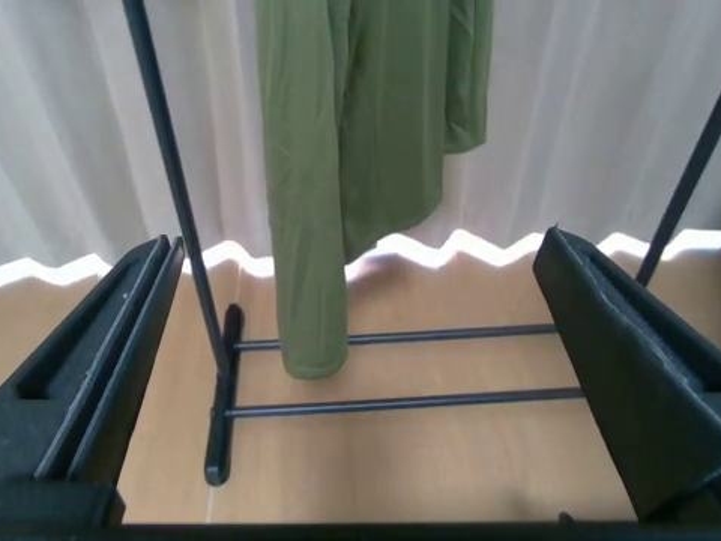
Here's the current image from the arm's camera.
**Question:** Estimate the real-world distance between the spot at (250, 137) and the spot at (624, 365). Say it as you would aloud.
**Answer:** Ninety centimetres.

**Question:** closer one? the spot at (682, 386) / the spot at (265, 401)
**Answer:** The spot at (682, 386).

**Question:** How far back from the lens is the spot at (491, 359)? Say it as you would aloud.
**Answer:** Ninety-four centimetres.

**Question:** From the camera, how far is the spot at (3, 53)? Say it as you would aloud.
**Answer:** Seventy-nine centimetres.

